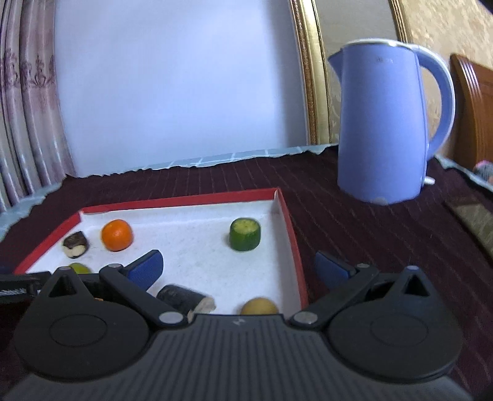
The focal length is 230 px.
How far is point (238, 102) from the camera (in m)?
0.792
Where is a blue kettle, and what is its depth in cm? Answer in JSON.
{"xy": [385, 148], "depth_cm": 25.4}
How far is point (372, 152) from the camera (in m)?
0.268
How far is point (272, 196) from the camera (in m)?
0.285
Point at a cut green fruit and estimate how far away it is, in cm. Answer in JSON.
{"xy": [243, 230], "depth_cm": 22.2}
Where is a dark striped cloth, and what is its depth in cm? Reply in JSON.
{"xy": [418, 231], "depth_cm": 20.1}
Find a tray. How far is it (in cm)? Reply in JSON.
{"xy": [189, 229], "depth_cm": 28.6}
